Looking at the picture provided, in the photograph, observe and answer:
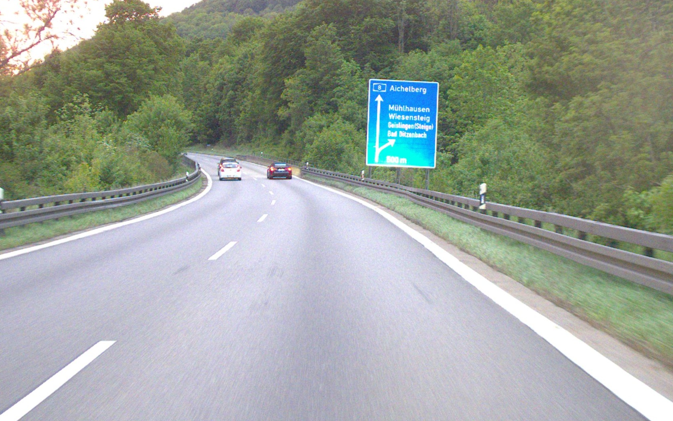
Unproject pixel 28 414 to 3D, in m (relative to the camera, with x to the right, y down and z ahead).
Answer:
(-2.00, 1.31, 8.96)

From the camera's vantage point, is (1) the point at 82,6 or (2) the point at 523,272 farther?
(1) the point at 82,6

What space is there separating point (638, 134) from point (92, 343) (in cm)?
3452

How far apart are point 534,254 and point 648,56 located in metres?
23.8

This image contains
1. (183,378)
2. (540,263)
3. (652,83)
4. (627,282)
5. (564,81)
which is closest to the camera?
(183,378)

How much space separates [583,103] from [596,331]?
34.0m

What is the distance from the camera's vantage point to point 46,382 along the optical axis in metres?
10.3

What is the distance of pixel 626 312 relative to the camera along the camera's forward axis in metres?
13.2

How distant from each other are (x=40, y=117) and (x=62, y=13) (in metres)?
13.3

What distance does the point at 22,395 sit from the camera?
9.77 meters

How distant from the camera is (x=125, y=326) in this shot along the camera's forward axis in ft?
46.5

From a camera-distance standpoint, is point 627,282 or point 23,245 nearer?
point 627,282

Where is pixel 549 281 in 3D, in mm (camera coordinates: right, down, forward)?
(2760, 913, 17826)

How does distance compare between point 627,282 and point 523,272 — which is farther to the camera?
point 523,272

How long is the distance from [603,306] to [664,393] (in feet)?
14.0

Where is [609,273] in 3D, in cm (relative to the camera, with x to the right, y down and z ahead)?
(351, 81, 1777)

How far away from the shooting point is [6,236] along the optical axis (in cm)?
3087

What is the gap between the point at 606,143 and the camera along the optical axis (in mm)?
44446

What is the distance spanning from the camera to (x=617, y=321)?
13382 mm

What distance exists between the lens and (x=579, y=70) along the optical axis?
41.5 meters

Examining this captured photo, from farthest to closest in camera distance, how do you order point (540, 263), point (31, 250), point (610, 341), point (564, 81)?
point (564, 81)
point (31, 250)
point (540, 263)
point (610, 341)

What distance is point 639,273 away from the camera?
15156 millimetres

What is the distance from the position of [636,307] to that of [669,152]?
31.4 metres
